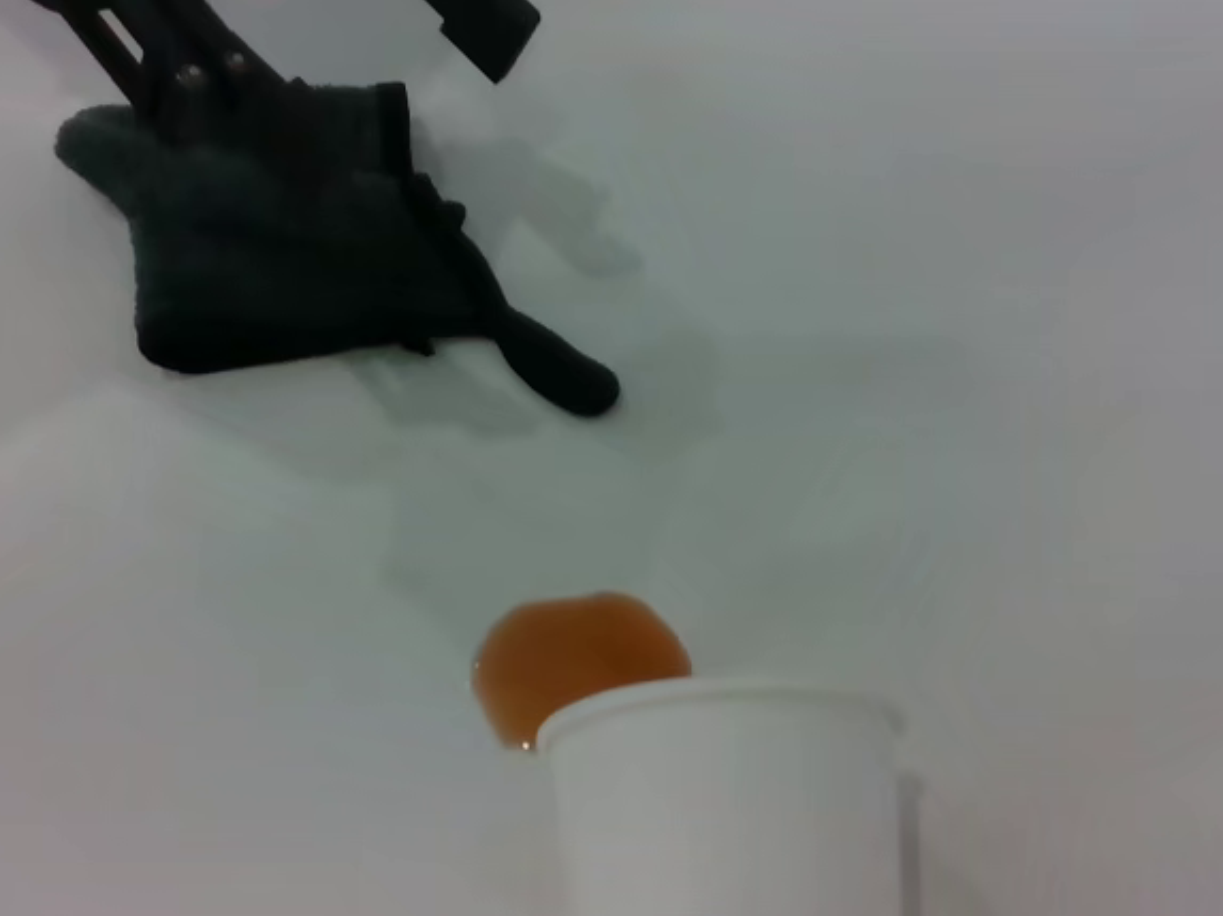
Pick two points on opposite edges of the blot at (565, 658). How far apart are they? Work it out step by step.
Actual size ≈ 4.7 cm
Opposite edges: (478, 699), (658, 615)
Size in the image = sqrt((658 - 478)^2 + (699 - 615)^2) = 199 px
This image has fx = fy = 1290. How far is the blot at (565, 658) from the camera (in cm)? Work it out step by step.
Distance = focal length * actual size / size in the image = 1290 * 4.7 / 199 = 30.5 cm
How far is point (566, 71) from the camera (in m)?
0.406
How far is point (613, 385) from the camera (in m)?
0.341
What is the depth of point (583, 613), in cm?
30.9
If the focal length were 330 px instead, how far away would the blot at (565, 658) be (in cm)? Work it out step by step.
Distance = focal length * actual size / size in the image = 330 * 4.7 / 199 = 7.8 cm
